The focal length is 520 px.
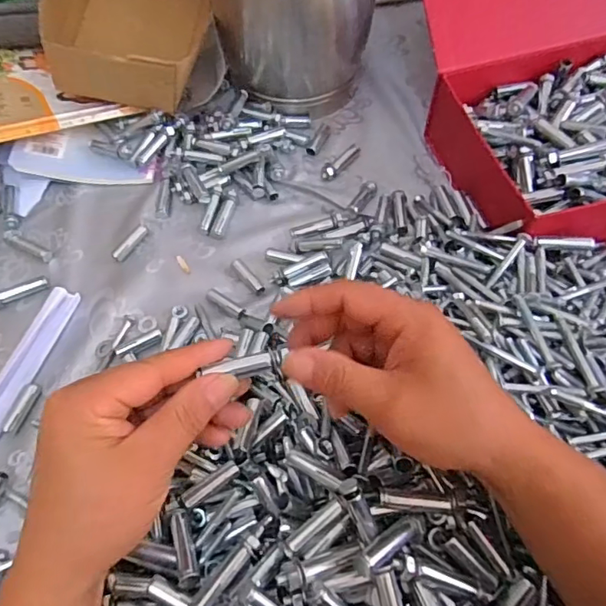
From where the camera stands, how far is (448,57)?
48.3 cm

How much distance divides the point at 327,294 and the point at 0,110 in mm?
434

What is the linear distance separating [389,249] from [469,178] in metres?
0.108

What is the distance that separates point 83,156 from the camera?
1.722 ft

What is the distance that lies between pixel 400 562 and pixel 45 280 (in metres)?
0.372

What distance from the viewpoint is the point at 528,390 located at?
352mm

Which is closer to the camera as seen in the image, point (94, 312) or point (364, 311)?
point (364, 311)

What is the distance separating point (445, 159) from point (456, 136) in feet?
0.118

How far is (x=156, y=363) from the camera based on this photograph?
27.1 centimetres

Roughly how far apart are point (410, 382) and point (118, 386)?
144mm

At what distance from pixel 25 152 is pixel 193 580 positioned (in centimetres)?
43.1

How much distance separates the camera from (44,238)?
492mm

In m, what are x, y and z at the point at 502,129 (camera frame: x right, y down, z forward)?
(0.181, -0.159, 0.478)

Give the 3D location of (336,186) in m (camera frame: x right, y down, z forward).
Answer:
(0.033, -0.117, 0.521)

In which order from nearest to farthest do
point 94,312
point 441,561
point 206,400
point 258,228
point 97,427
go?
point 97,427, point 206,400, point 441,561, point 94,312, point 258,228

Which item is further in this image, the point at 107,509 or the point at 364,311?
the point at 364,311

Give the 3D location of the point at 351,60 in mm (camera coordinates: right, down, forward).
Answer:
(50, -254, 536)

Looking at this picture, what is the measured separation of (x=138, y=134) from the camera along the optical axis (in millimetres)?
537

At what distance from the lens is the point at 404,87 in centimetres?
59.1

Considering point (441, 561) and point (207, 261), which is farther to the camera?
point (207, 261)

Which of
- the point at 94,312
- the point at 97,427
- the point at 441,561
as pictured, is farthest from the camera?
the point at 94,312

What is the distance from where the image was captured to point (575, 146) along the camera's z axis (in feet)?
1.484

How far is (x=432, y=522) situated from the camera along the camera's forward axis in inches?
12.97
